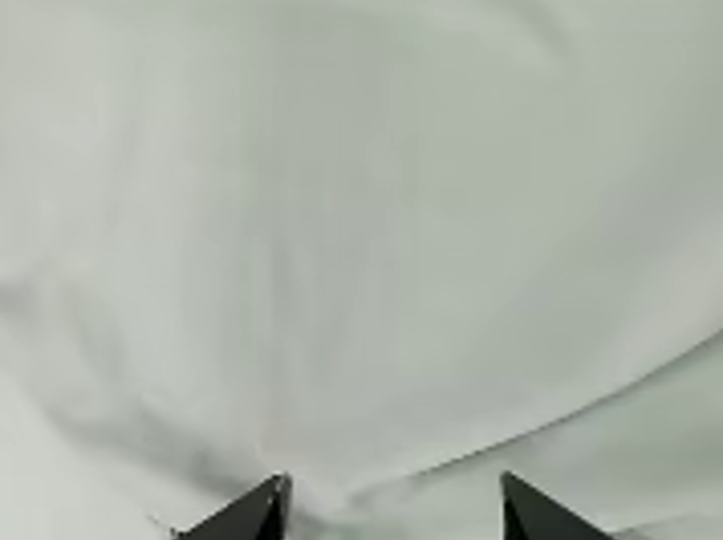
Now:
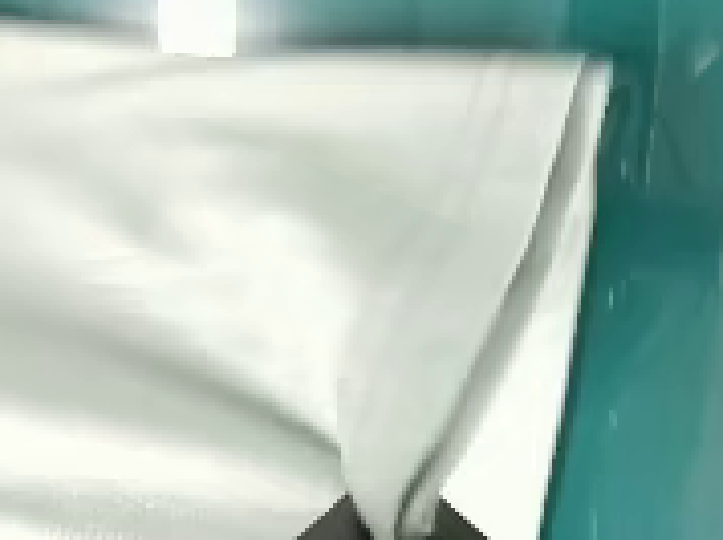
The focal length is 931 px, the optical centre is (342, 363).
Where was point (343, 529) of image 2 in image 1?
on the gripper
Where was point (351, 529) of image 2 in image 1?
on the gripper
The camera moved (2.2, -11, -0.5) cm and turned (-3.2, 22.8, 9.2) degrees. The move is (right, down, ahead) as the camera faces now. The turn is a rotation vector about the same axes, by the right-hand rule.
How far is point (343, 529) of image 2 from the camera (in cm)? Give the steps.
Same point in image 1: it moves with the camera, so can't triangulate
Estimated depth: about 14.0 cm
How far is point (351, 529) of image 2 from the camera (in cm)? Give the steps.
Same point in image 1: it moves with the camera, so can't triangulate
Estimated depth: about 14.0 cm
